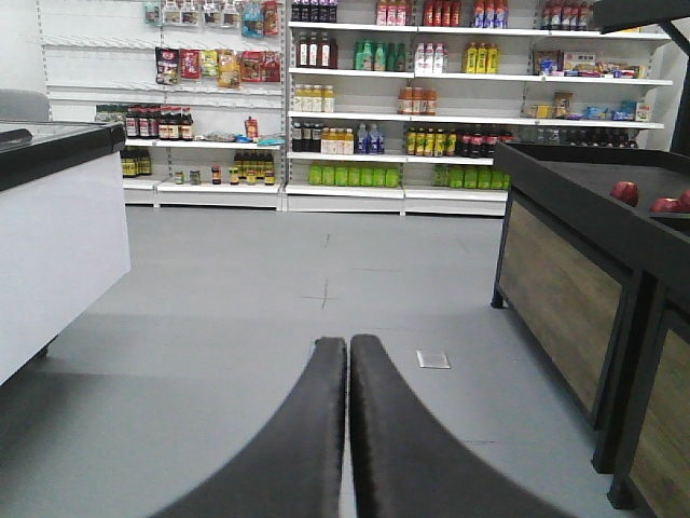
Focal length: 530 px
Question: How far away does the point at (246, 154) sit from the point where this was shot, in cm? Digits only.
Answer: 418.9

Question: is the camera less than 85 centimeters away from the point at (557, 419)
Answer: No

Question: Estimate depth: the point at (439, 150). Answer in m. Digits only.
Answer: 3.986

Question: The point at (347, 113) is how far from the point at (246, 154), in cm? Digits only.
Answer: 88.8

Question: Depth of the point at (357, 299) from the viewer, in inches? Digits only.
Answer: 99.5

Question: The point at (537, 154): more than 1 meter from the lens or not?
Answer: Yes

